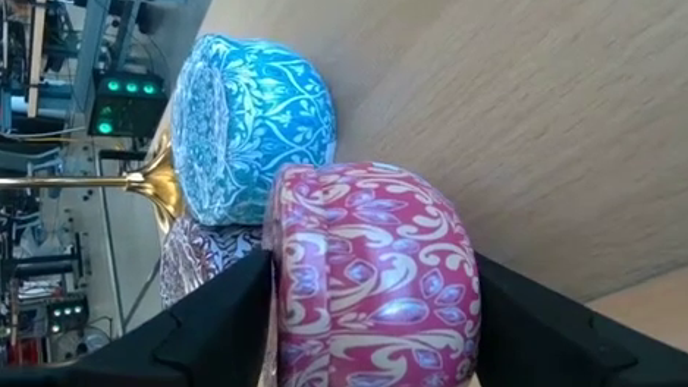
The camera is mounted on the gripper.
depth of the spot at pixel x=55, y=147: 395.9 cm
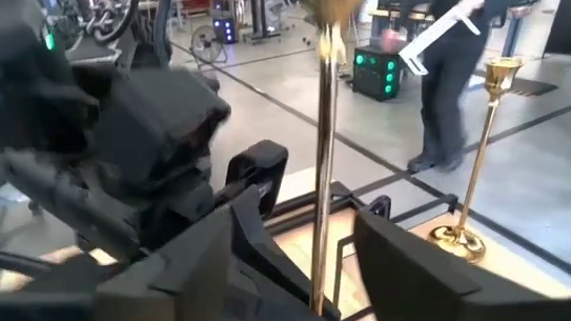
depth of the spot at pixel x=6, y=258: 46.4 cm
